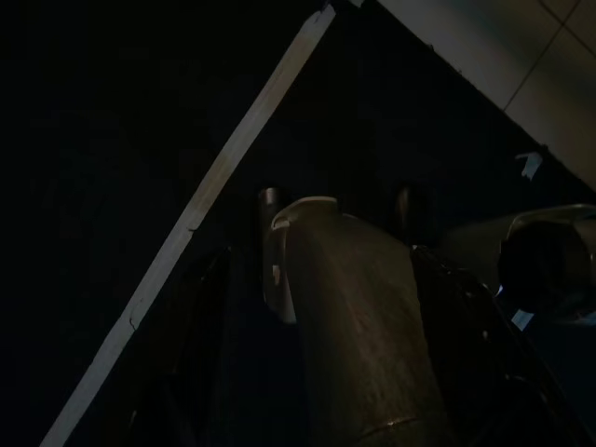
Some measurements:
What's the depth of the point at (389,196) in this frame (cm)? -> 66.5 cm
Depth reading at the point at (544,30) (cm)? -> 67.7 cm
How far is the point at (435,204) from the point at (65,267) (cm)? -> 62.7 cm
